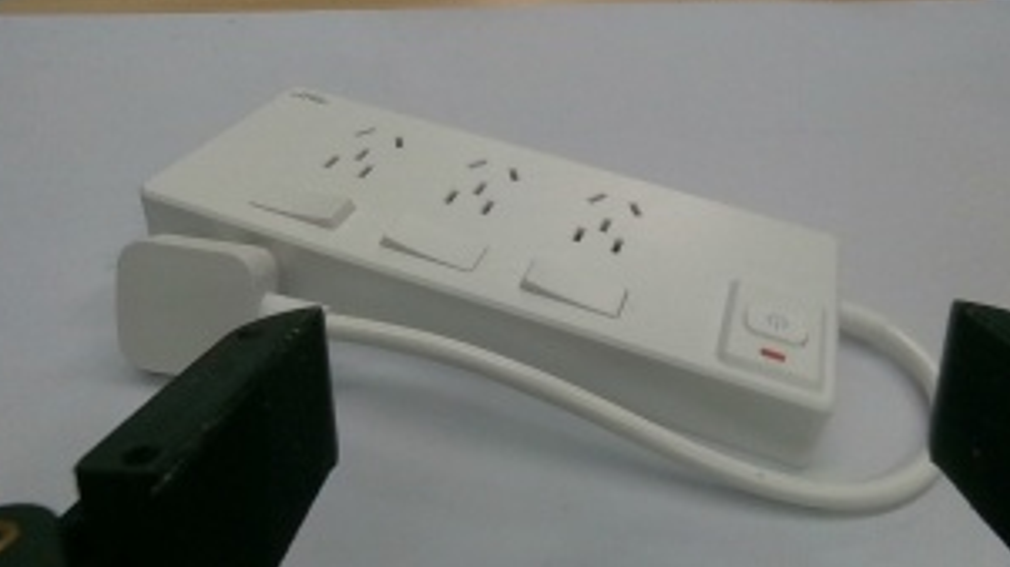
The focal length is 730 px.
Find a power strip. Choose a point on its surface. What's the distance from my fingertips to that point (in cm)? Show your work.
Where the fingertips would meet: at (616, 347), depth ≈ 11.4 cm
Power strip: at (437, 229), depth ≈ 22.3 cm
Forward = object depth - fingertip depth = 22.3 - 11.4 = 10.9 cm
Right of the fingertips ≈ -4.5 cm
Down from the fingertips ≈ -2.9 cm
Straight-line distance = sqrt(forward^2 + right^2 + down^2) = sqrt(10.9^2 + (-4.5)^2 + (-2.9)^2) = 12.1 cm
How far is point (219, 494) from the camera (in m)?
0.07
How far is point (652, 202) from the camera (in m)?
0.25
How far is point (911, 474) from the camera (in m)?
0.20
